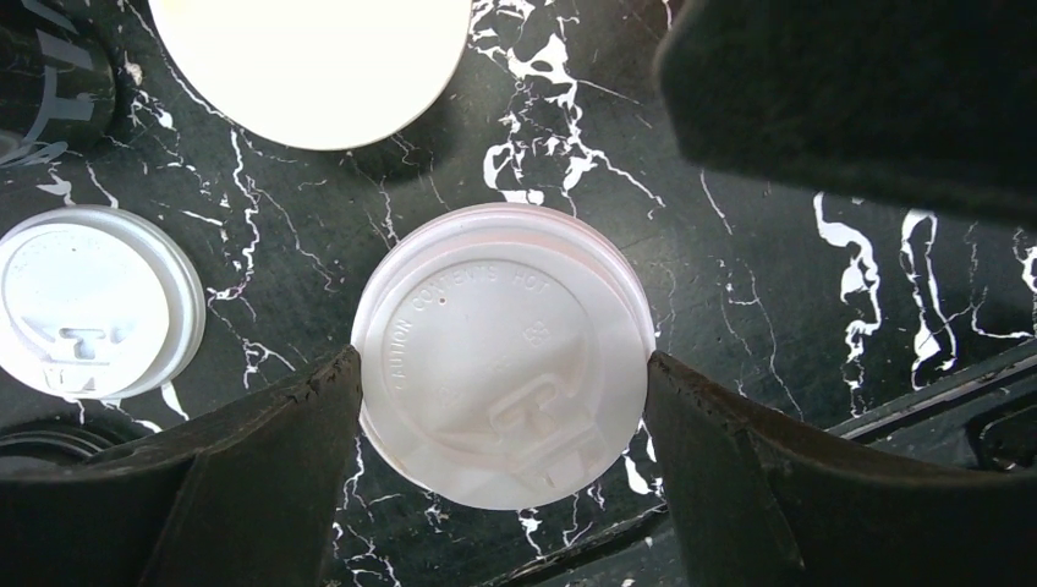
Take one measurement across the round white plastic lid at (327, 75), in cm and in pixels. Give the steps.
Actual size ≈ 7.4 cm
Endpoints: (185, 75), (451, 75)
Size in pixels = 451 - 185 = 266 px
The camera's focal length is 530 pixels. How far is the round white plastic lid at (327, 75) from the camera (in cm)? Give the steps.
Distance = focal length * actual size / size in pixels = 530 * 7.4 / 266 = 14.7 cm
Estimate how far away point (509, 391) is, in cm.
14.4
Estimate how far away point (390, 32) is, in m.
0.149
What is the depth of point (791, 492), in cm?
7.1
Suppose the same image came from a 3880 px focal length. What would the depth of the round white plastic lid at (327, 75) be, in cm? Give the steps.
Distance = focal length * actual size / size in pixels = 3880 * 7.4 / 266 = 107.9 cm
